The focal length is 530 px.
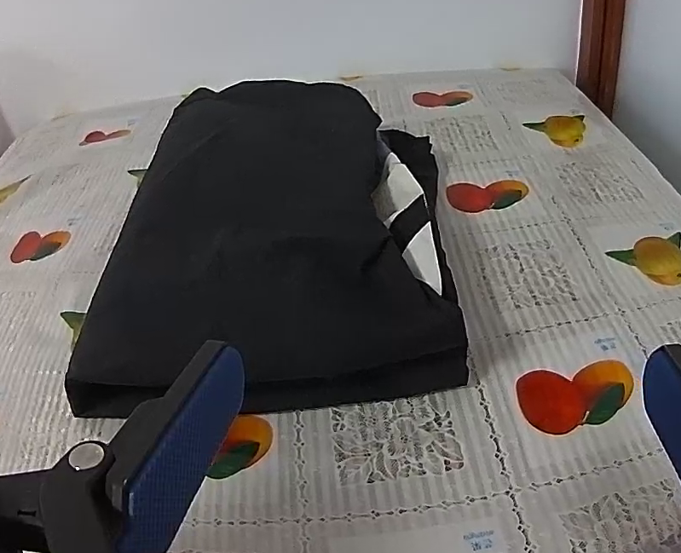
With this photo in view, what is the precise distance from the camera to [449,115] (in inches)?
24.17

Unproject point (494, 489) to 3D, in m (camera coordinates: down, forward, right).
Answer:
(0.122, 0.268, 0.081)

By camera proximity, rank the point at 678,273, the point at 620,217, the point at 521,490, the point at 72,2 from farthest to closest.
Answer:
the point at 72,2
the point at 620,217
the point at 678,273
the point at 521,490

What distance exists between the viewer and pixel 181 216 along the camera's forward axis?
0.391m

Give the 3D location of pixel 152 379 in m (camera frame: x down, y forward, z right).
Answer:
(0.065, 0.302, -0.115)

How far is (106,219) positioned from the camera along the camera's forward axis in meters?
0.518

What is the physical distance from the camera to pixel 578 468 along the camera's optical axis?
26.7cm

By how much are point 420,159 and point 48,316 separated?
390 mm

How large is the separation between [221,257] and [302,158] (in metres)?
0.112

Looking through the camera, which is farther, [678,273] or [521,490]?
[678,273]

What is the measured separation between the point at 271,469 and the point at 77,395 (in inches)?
5.69

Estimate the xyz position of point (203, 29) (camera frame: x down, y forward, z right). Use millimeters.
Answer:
(-345, 681, -212)

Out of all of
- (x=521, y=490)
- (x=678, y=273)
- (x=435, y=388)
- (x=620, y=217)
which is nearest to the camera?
(x=521, y=490)

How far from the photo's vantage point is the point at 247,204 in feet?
1.231

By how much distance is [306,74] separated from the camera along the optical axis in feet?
2.403

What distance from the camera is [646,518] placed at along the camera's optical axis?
236 millimetres

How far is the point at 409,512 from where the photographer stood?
270 mm

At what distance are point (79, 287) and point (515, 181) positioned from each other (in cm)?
43.5

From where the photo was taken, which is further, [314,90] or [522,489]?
[314,90]

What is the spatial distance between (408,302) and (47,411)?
276 mm

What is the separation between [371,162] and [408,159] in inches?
5.11

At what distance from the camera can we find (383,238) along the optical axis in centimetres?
32.2

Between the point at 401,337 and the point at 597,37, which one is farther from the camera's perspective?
the point at 597,37
